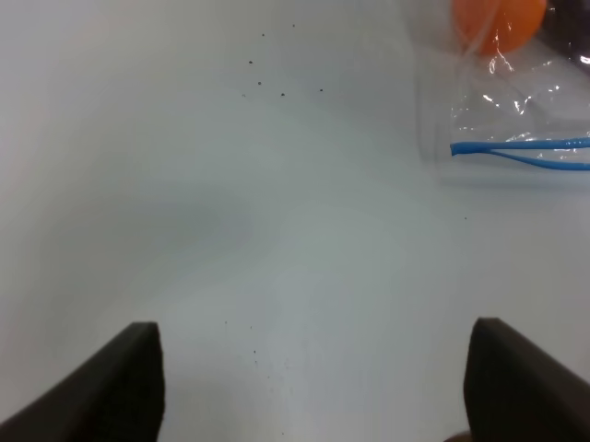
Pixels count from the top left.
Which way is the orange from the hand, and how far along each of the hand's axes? right: 17.6 centimetres, then up: 4.6 centimetres, then forward: 40.3 centimetres
